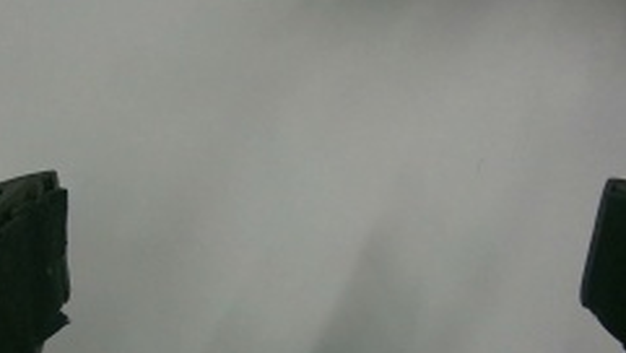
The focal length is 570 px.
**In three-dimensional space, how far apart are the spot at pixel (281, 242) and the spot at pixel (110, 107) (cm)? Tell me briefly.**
Looks like 7.2 cm.

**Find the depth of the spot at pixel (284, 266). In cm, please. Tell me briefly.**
Its depth is about 16.1 cm.

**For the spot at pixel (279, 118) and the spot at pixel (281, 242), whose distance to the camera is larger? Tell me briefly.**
The spot at pixel (279, 118) is the more distant one.

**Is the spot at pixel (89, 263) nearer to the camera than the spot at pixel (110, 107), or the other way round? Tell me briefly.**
It looks like the spot at pixel (89, 263) is nearer.

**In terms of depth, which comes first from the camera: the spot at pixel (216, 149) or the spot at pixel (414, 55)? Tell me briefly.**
The spot at pixel (216, 149), I think.

